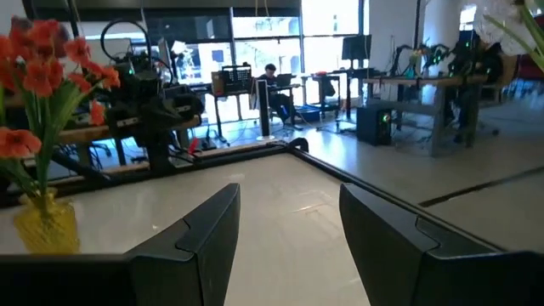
Estimate how far from the lens pixel 494,171 is. Answer in feet. Round it. Number only. -> 8
How far into the scene is pixel 535,140, counting from the camera (feet)? Round it. Number only. -> 10
am i right that pixel 465,200 is further from camera than pixel 405,103
(yes/no) -> No.
is pixel 428,69 more distant from the lens than pixel 99,204
(yes/no) -> Yes.
How far is pixel 465,200 from pixel 99,204 (feet)? Round it. Number only. -> 8
How far off is pixel 428,69 from pixel 494,171 (feet)? Round it. Number only. -> 4
From the camera, how far is pixel 434,64 (feet)? Round it. Number only. -> 10
